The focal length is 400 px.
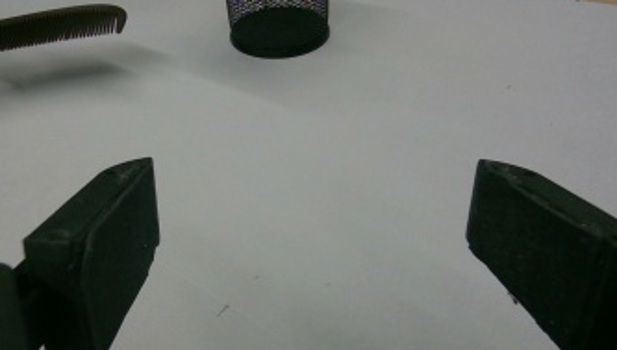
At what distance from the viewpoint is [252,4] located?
10.95 inches

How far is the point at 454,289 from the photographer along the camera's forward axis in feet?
0.561

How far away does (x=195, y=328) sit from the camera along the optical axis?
0.519 feet

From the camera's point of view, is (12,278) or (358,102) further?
(358,102)

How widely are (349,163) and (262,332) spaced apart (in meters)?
0.102

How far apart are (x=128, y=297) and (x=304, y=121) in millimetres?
185

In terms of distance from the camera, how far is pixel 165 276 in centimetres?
17.4

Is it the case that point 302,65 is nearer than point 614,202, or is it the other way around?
point 614,202

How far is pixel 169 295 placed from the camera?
168 millimetres

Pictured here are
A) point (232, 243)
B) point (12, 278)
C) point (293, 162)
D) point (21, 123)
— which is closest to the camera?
point (12, 278)

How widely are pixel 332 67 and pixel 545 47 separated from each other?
6.33 inches

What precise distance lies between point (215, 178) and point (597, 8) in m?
0.356

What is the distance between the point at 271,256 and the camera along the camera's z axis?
0.182 m

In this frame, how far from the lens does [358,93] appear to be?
0.271m

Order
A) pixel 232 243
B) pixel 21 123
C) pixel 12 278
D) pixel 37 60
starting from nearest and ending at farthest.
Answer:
pixel 12 278
pixel 232 243
pixel 21 123
pixel 37 60

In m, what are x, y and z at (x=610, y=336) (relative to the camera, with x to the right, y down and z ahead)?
(0.049, 0.026, 0.071)

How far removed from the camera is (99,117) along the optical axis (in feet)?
0.836

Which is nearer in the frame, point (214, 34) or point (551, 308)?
point (551, 308)

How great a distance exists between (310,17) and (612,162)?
20.4cm

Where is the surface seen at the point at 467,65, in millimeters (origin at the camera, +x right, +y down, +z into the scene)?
(113, -79, 293)

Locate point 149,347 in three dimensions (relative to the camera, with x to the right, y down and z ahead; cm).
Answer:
(-6.1, 6.6, 15.3)

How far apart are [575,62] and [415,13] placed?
128 mm

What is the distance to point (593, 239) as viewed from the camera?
0.068m
